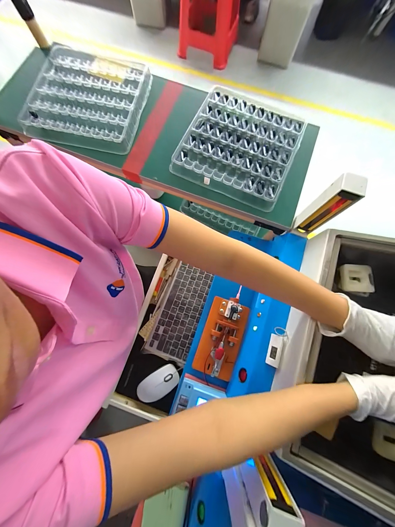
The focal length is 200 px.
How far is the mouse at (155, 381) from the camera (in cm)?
48.5
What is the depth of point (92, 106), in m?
0.470
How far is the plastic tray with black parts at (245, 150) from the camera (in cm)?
45.9
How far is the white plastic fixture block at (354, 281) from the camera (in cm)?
36.7
